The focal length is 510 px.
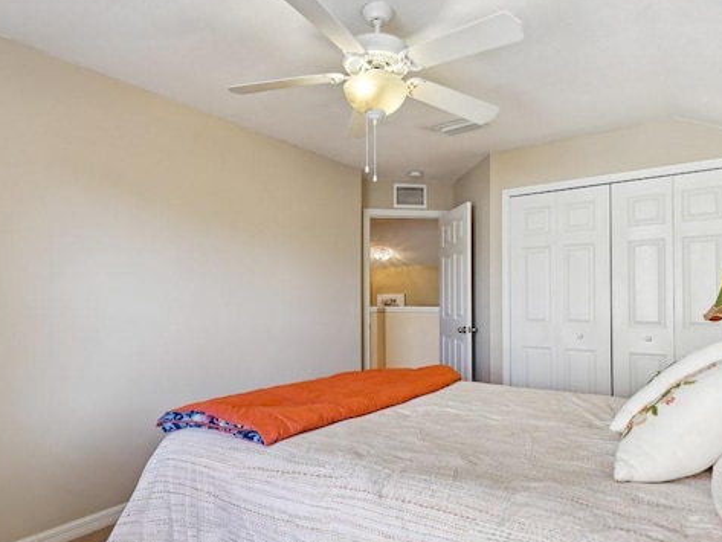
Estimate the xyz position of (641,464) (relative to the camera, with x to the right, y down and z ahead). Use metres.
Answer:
(0.70, 0.48, 1.23)

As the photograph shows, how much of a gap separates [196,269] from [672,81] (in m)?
2.83

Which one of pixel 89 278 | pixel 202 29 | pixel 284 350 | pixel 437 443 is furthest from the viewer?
pixel 284 350

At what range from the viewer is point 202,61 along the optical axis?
8.33 ft

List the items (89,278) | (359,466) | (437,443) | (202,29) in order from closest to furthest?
(359,466)
(437,443)
(202,29)
(89,278)

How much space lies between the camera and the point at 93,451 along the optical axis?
264 cm

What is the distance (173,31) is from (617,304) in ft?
10.1

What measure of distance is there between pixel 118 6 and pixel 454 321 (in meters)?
3.34

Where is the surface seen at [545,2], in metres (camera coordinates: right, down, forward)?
(0.69, -0.99, 1.91)

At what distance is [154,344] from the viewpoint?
2.95 metres

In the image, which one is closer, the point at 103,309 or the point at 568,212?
the point at 103,309

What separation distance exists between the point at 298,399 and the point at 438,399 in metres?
0.66

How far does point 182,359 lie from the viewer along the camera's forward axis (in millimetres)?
3089

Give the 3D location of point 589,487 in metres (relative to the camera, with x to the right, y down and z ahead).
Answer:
(0.56, 0.53, 1.22)

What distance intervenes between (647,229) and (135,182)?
320 centimetres

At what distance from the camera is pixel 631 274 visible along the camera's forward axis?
3.40 meters

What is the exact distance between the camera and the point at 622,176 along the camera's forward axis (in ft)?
11.3

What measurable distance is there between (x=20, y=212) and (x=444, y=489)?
7.50ft

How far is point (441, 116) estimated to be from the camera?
10.7ft

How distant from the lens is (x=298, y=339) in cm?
393

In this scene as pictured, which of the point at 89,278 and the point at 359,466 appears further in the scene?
the point at 89,278

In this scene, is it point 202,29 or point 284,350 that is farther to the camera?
point 284,350

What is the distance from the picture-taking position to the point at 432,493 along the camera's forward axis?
3.96 feet
